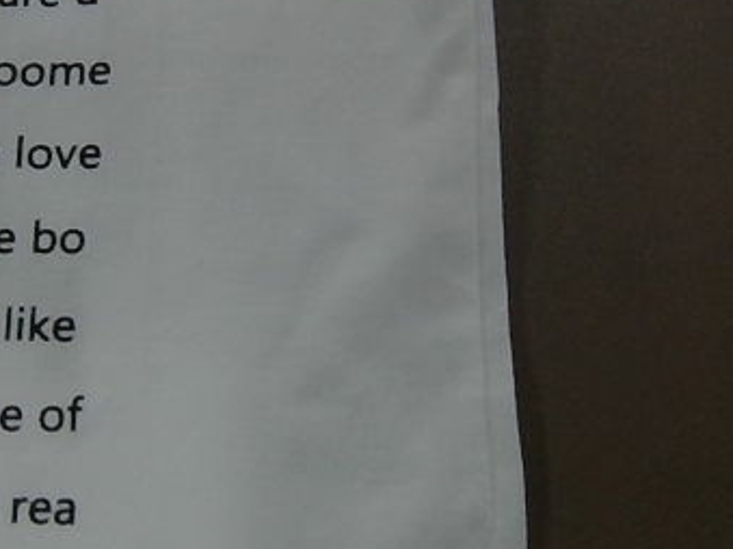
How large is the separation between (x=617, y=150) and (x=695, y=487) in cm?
8.2

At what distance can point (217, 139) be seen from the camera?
253mm

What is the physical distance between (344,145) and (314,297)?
3.9cm

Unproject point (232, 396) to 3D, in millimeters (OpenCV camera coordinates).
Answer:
(-33, 30, 244)

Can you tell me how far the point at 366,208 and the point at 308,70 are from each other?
0.039m

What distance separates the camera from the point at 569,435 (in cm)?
24.1

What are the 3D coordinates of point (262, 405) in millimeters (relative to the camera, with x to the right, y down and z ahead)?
(-25, 32, 243)

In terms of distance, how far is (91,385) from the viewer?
0.246 meters

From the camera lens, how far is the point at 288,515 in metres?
0.239

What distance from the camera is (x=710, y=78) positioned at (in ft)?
0.825

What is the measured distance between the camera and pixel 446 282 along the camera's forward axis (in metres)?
0.245

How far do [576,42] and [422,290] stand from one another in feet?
0.243

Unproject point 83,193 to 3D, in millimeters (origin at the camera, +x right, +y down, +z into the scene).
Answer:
(-73, -21, 253)

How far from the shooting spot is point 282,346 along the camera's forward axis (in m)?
0.245

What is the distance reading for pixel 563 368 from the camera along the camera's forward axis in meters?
0.243

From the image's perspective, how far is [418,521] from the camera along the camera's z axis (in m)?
0.237

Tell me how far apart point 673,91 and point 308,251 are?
0.322 ft

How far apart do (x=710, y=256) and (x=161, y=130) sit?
13.9 centimetres
